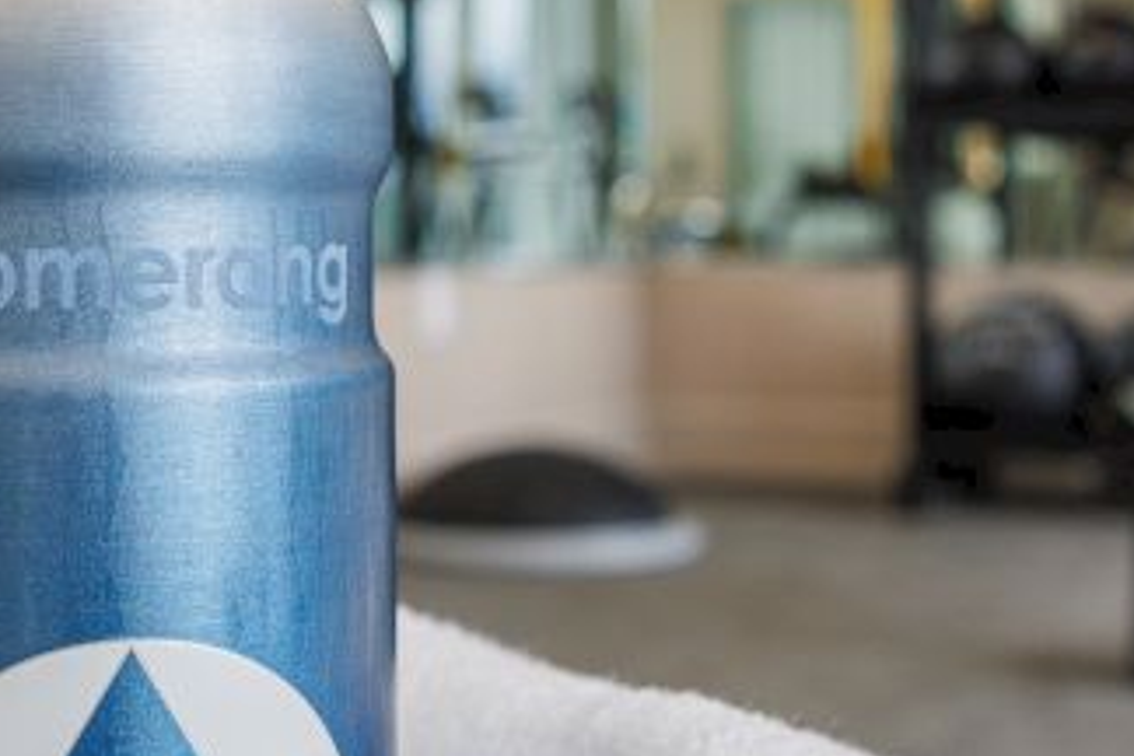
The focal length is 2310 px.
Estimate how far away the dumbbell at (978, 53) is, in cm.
402.7
